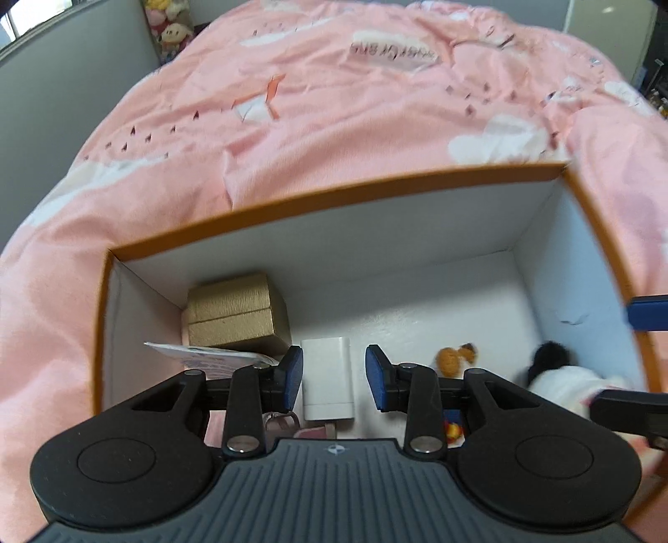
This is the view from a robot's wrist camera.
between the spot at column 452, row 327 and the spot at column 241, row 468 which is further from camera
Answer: the spot at column 452, row 327
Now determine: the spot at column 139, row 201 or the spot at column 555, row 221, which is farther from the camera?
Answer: the spot at column 139, row 201
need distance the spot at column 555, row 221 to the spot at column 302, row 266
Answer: approximately 18.4 cm
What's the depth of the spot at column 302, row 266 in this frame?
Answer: approximately 21.8 cm
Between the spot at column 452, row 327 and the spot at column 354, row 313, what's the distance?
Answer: approximately 7.9 cm
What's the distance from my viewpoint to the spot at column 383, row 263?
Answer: approximately 23.8 cm
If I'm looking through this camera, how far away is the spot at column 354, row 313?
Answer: approximately 24.6 cm
